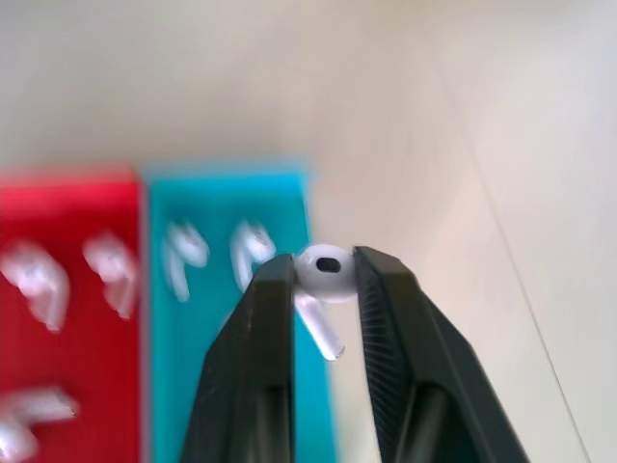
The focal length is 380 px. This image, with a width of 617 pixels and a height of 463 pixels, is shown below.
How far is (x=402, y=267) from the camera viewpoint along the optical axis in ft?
0.260

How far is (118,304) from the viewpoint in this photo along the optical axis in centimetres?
19.3

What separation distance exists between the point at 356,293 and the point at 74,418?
6.39 inches

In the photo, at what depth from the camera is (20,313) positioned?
0.189 meters

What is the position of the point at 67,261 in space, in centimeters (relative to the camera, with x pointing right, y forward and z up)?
(-12.3, 19.7, -1.7)

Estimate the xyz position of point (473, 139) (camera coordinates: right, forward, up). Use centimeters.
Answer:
(11.7, 26.1, 6.2)

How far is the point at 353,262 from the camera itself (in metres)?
0.097

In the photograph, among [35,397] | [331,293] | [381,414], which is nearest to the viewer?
[381,414]

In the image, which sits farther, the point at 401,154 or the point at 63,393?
the point at 401,154

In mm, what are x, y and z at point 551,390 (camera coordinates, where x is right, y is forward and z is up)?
(147, 224, -95)

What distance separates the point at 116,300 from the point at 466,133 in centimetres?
24.0

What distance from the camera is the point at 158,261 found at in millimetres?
192

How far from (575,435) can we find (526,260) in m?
0.103

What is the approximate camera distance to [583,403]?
0.736ft

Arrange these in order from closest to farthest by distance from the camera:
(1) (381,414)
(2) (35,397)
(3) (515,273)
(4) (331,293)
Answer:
(1) (381,414) < (4) (331,293) < (2) (35,397) < (3) (515,273)

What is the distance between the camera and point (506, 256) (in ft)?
0.797

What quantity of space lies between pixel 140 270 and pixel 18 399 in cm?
7.9

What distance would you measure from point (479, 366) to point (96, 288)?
0.190 metres

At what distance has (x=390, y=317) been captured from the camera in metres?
0.067

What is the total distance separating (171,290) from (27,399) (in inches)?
3.18

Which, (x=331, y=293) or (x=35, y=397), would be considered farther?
(x=35, y=397)

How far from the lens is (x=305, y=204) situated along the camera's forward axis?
0.217 meters

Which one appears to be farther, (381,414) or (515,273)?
(515,273)
